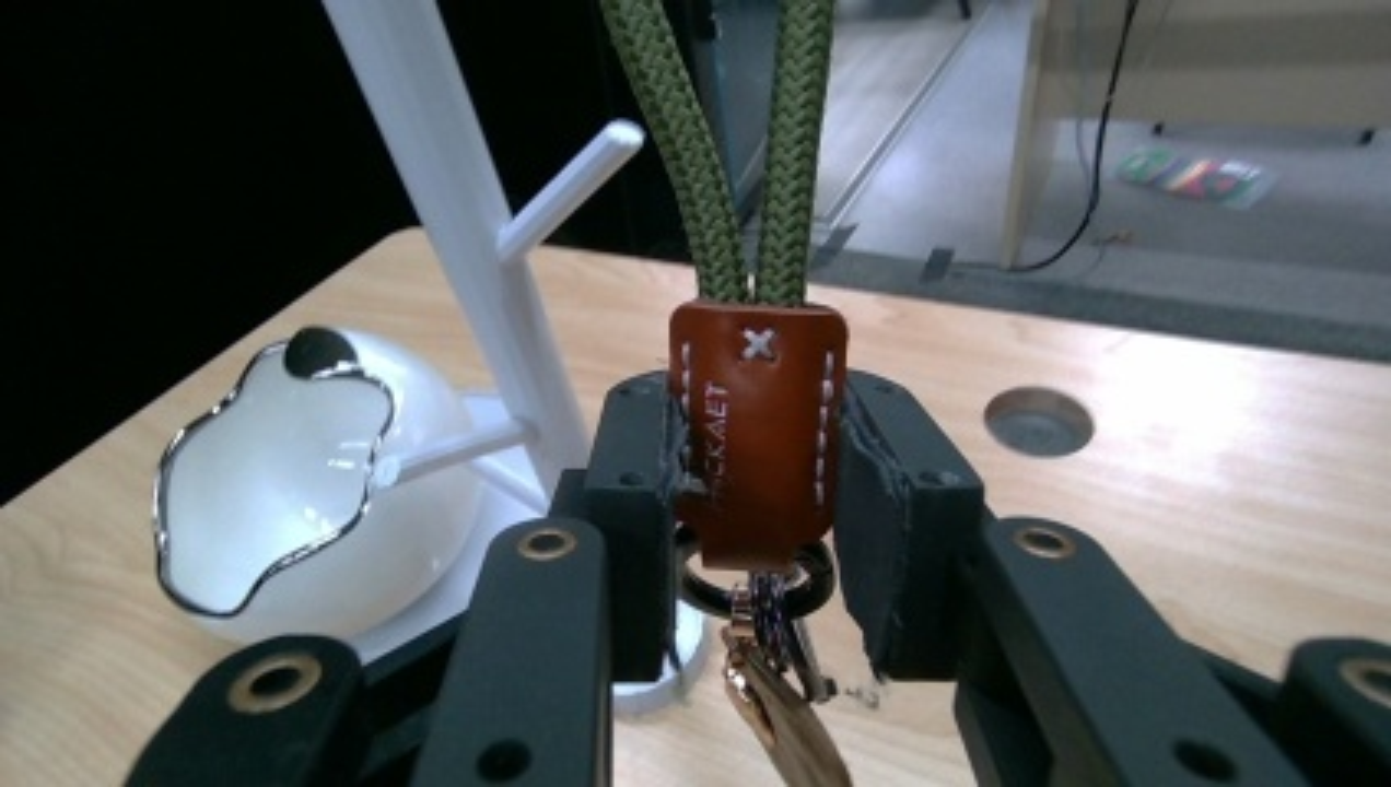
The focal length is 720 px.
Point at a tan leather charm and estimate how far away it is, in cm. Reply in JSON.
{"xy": [756, 375], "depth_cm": 8.8}
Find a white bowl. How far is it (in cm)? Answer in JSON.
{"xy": [283, 532], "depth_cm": 33.8}
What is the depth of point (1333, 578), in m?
0.268
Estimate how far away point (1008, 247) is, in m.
1.480
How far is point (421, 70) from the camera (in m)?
0.140
